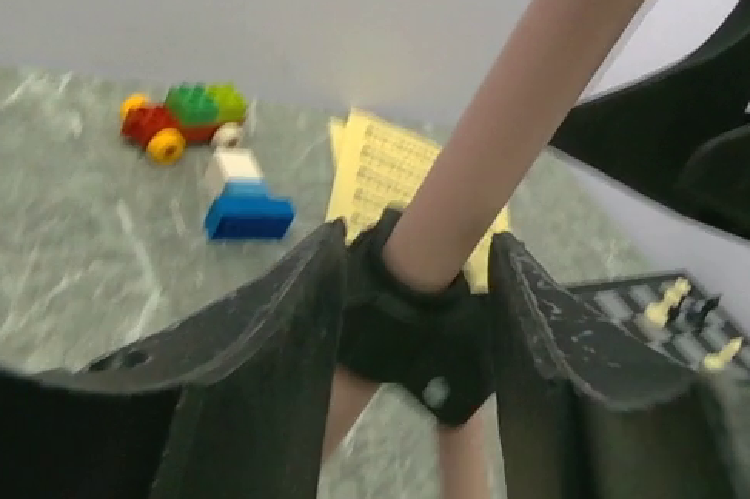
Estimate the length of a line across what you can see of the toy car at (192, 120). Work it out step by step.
Physical size ≈ 10.5 cm
Endpoints: (123, 135), (246, 109)
Size in pixels = √((246 - 123)² + (135 - 109)²) = 126 px
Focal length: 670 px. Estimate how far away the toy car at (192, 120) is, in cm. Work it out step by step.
Depth = focal length · physical size / size in pixels = 670 · 10.5 / 126 = 55.8 cm
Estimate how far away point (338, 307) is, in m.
0.132
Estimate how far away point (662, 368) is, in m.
0.073
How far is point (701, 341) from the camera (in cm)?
73.9
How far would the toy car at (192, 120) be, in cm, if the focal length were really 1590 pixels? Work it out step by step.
Depth = focal length · physical size / size in pixels = 1590 · 10.5 / 126 = 132.5 cm
